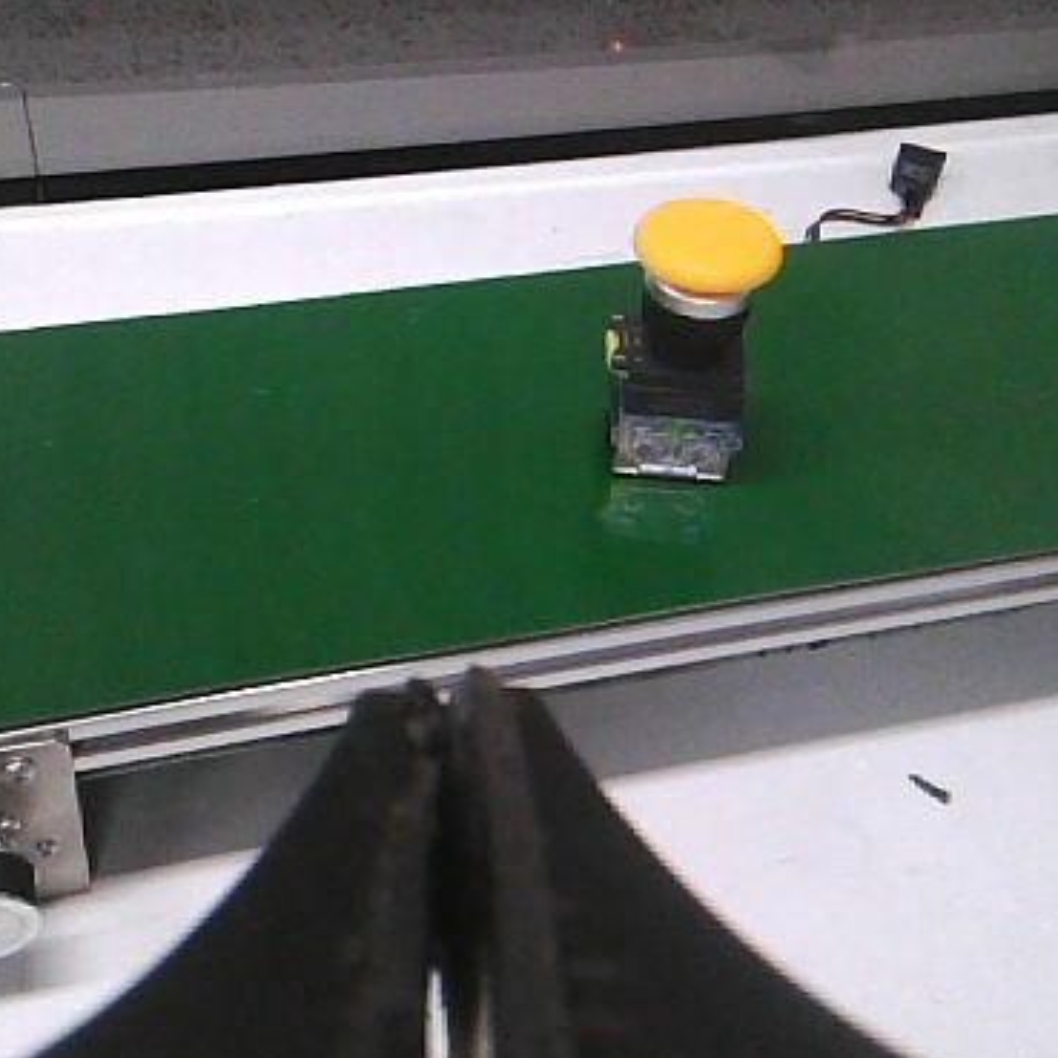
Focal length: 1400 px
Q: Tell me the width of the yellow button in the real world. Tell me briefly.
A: Probably around 38 millimeters.
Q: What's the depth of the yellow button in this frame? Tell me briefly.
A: Roughly 359 millimeters.
